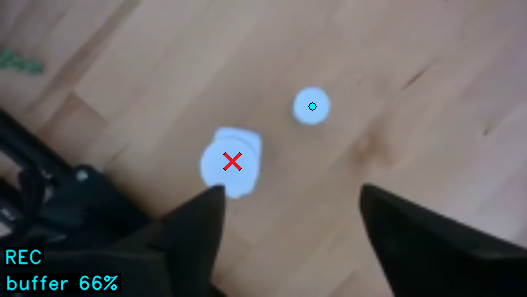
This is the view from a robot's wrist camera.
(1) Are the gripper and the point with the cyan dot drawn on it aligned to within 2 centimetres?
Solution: No
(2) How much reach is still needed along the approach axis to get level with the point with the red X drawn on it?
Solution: 7.0 centimetres
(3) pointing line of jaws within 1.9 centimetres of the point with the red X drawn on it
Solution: No
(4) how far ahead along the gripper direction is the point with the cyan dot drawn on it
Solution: 10.0 centimetres
